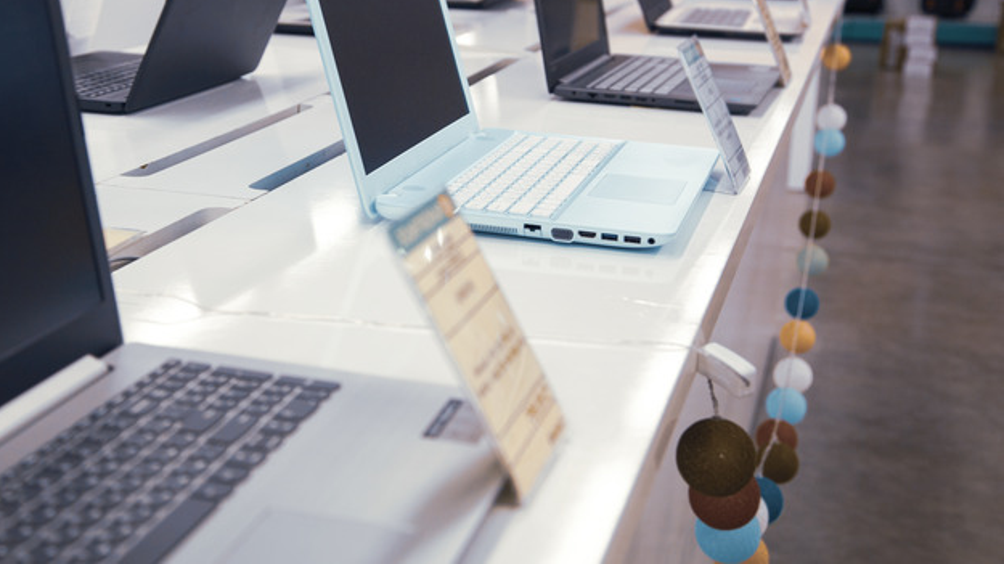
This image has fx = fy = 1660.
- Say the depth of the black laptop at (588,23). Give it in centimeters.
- It's roughly 202.9 centimeters from the lens.
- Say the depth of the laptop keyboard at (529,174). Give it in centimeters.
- It's roughly 148.1 centimeters from the lens.
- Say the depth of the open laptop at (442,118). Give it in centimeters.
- It's roughly 154.9 centimeters from the lens.
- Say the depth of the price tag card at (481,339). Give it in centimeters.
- It's roughly 106.8 centimeters from the lens.
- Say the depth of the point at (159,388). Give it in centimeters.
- It's roughly 113.1 centimeters from the lens.
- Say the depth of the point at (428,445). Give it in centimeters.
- It's roughly 108.5 centimeters from the lens.
